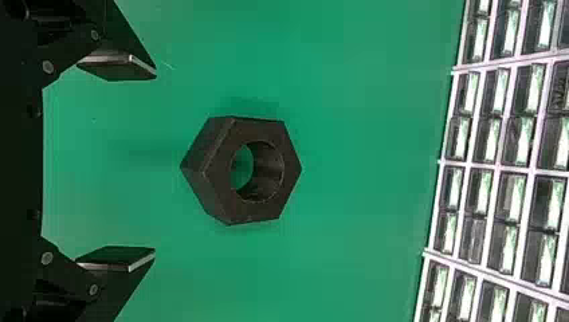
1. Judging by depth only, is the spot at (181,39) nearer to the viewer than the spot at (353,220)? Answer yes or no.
Yes.
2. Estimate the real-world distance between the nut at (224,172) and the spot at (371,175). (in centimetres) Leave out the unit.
25.1
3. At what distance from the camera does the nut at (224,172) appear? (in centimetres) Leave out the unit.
22.0
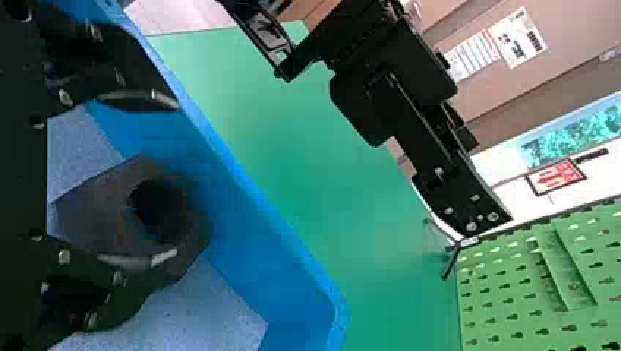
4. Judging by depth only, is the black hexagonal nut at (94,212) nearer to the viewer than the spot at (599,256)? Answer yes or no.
Yes.
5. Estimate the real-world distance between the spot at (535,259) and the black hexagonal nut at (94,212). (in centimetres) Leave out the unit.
98.0
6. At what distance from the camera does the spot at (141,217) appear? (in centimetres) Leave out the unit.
27.4
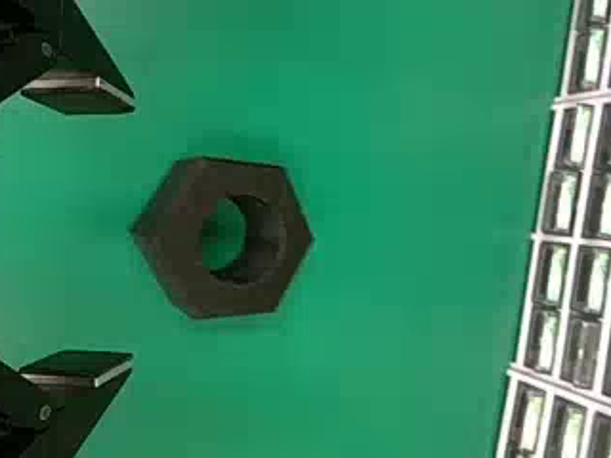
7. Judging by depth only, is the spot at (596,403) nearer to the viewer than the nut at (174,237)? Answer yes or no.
No.
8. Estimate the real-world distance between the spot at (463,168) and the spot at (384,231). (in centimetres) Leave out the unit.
12.3
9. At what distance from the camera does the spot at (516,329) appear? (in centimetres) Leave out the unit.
49.7
